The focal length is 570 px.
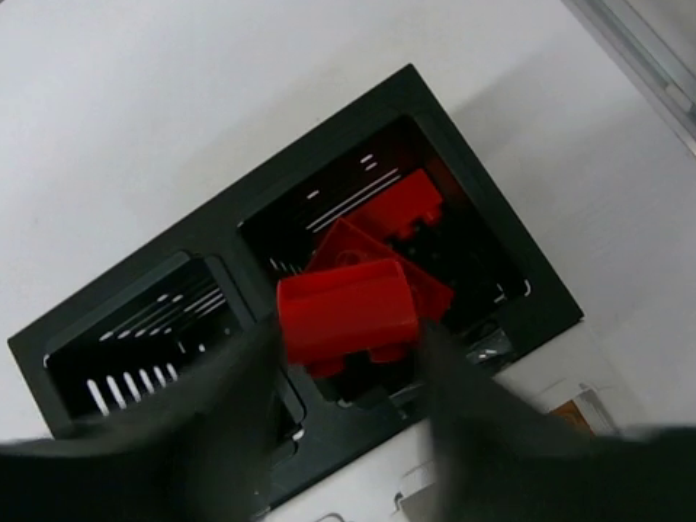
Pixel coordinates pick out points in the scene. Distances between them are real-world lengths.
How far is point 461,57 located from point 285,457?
24.7cm

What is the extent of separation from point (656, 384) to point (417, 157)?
17.8 cm

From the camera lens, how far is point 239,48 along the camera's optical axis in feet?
1.185

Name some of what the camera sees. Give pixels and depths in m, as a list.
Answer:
- red lego (348,308): 0.136 m
- black container (474,181): 0.195 m

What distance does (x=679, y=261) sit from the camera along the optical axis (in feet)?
0.978

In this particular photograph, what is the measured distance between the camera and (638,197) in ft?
1.001

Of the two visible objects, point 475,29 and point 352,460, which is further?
point 475,29

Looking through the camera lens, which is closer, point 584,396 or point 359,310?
point 359,310

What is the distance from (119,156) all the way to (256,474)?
29.4 centimetres

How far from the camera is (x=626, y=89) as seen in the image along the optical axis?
0.312 m

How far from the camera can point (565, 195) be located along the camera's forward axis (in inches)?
12.33

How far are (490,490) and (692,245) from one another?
0.285m

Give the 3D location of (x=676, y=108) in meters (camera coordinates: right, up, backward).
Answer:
(0.206, 0.096, -0.346)

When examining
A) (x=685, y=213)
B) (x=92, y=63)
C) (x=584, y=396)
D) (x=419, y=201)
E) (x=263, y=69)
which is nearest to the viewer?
(x=584, y=396)

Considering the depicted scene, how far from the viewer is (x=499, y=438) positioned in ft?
0.238

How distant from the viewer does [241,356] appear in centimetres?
11.7

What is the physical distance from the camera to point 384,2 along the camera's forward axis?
0.345 metres

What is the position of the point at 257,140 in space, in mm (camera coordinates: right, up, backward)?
(-55, 74, -353)
